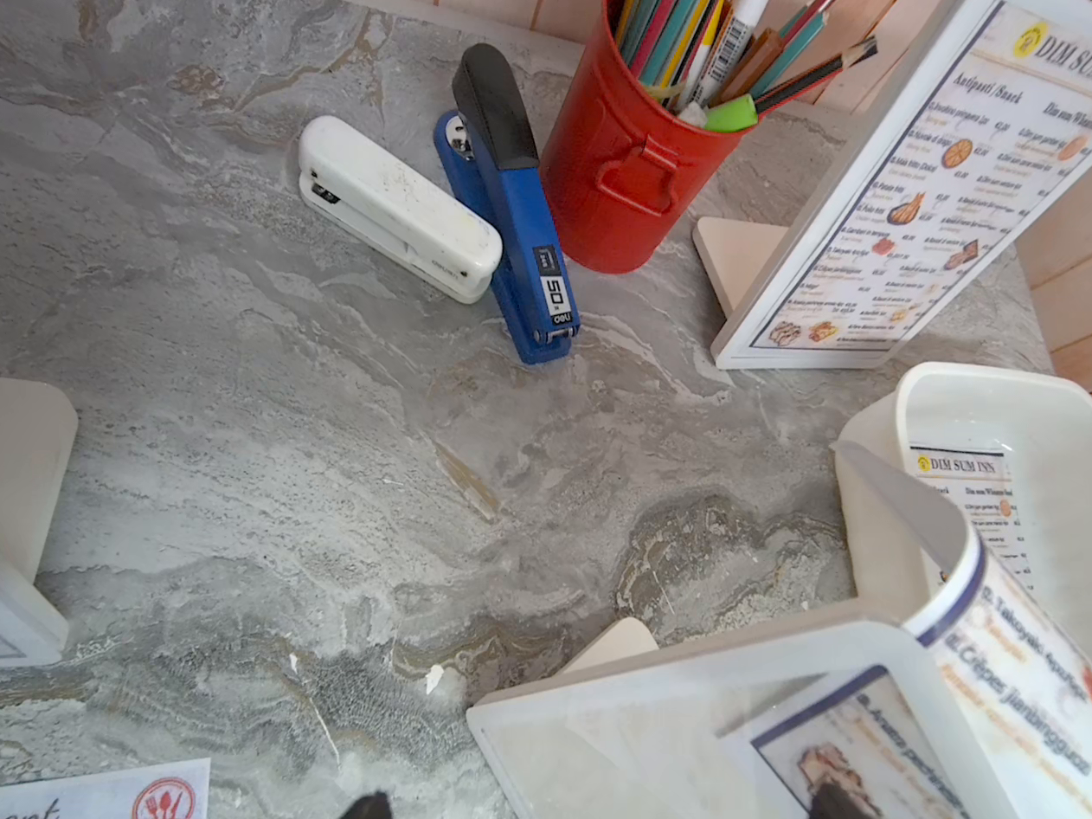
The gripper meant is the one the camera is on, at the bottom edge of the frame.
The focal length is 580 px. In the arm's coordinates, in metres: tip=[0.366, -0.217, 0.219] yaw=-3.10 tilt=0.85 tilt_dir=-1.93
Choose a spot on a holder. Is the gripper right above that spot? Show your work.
Holder: pixel (594, 741)
Spot straight below the gripper: (425, 725)
Gap right in the picture ≈ 0.045 m
Gap up in the picture ≈ -0.001 m
Picture right, in the arm's axes = (cos(yaw), sin(yaw)) = (cos(-3.10), sin(-3.10)) = (-0.999, -0.042)
Picture up, in the arm's axes = (-sin(yaw), cos(yaw)) = (0.042, -0.999)
Move = gap right × picture right + gap up × picture up = 0.045 × (-0.999, -0.042) + (-0.001) × (0.042, -0.999) = (-0.045, -0.001) m
Target = tip + move = (0.366, -0.217) + (-0.045, -0.001) = (0.321, -0.218) m
Distance to move = √((-0.045)² + (-0.001)²) = 0.045 m
Lined up (within 0.02 m)? 0.045 ≥ 0.02, so no
